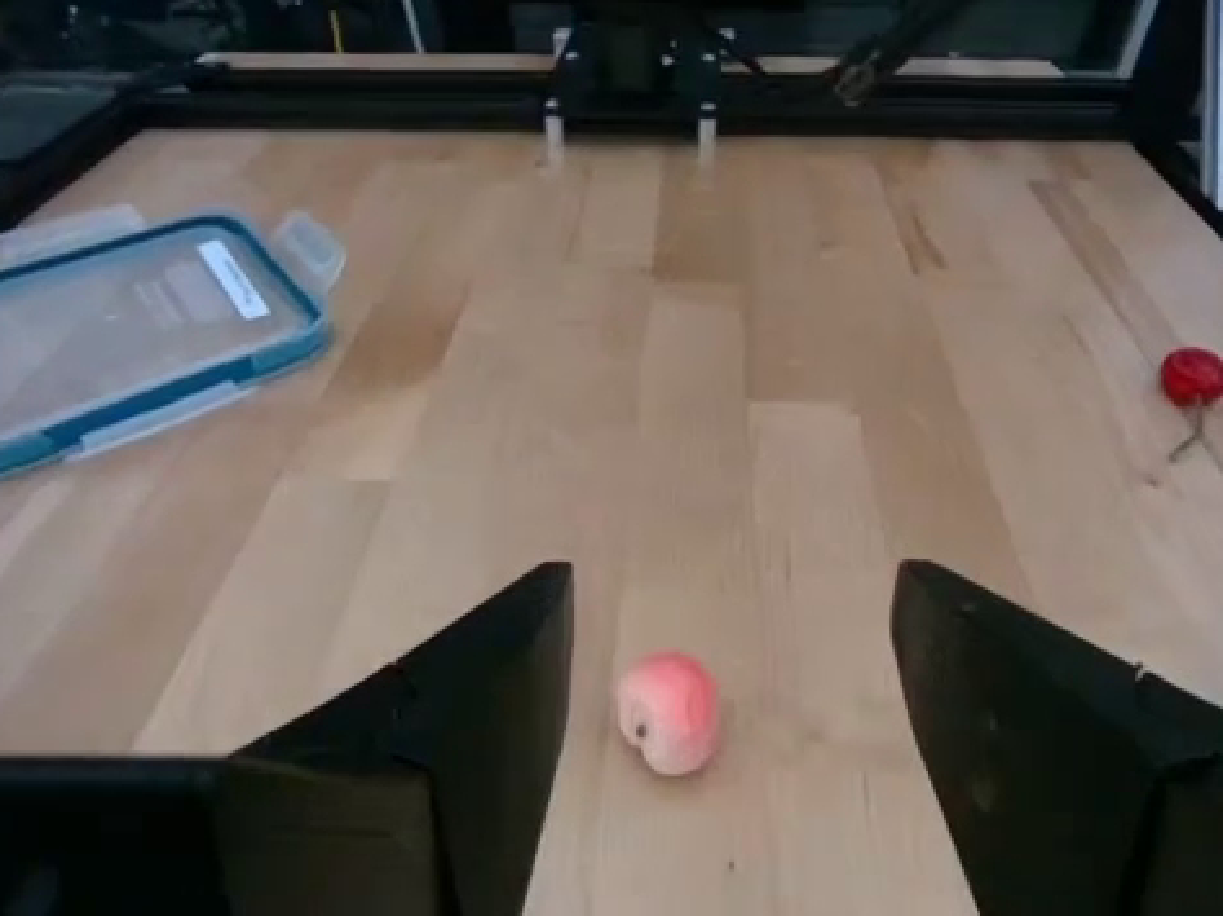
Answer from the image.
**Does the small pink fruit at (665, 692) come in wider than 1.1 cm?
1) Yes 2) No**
1) Yes

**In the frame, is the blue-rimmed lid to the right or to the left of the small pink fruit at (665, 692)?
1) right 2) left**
2) left

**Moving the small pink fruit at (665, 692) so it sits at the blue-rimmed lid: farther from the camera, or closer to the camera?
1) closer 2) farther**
2) farther

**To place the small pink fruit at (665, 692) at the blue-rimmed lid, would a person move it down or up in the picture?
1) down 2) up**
2) up

